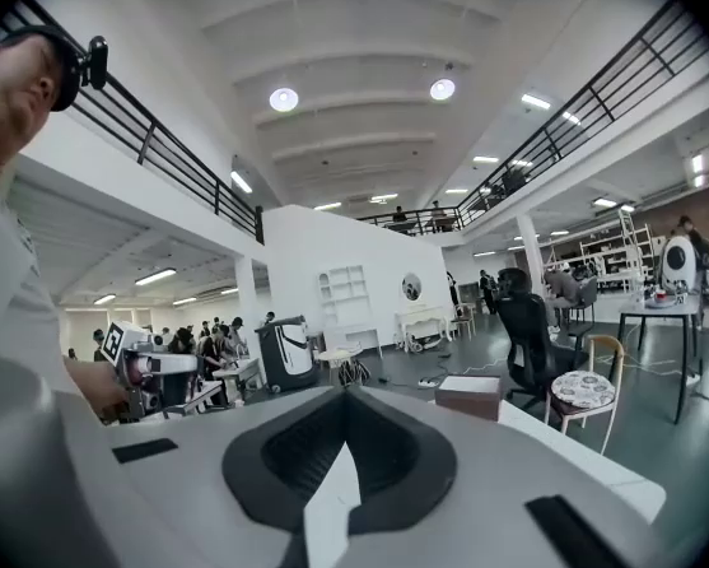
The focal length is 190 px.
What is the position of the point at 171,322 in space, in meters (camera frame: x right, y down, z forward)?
(-7.254, 1.464, 5.734)

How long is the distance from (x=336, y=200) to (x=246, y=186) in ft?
13.020

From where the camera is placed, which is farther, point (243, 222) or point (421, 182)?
point (421, 182)

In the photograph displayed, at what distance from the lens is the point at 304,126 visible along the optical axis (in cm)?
452.3

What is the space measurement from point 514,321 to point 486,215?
14.688 ft

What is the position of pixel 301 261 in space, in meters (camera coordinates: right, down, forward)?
(-1.142, -0.482, 4.018)

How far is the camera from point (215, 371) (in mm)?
2300

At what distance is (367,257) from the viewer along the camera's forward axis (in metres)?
4.048

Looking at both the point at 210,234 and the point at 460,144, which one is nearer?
the point at 210,234

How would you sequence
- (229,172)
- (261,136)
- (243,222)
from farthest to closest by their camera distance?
(261,136), (243,222), (229,172)

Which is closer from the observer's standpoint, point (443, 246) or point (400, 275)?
point (400, 275)

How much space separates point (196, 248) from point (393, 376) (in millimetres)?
3903

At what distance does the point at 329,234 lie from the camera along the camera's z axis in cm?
406.5

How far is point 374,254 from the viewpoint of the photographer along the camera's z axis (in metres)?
4.064

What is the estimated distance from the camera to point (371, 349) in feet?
12.723

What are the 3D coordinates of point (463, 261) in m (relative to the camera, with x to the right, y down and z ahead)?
(4.127, -0.865, 6.745)

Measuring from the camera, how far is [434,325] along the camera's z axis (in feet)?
12.884

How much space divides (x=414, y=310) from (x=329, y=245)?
226.9cm

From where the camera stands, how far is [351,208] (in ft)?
28.520

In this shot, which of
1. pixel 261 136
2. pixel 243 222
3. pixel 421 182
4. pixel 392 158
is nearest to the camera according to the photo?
pixel 243 222

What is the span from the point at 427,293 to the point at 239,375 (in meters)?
3.813

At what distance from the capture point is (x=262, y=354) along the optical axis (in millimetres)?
2620

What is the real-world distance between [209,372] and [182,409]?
121.5cm
